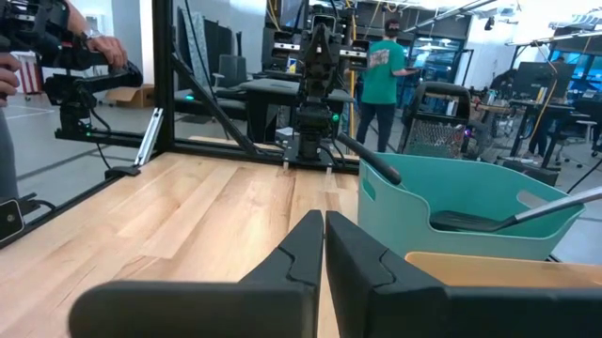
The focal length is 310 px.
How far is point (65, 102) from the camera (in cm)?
73.3
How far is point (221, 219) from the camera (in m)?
0.49
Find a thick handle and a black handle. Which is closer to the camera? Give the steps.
Thick handle: at (590, 195), depth ≈ 37.6 cm
Black handle: at (367, 158), depth ≈ 47.1 cm
Depths: 37.6 < 47.1
Closer: thick handle
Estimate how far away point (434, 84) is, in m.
0.60
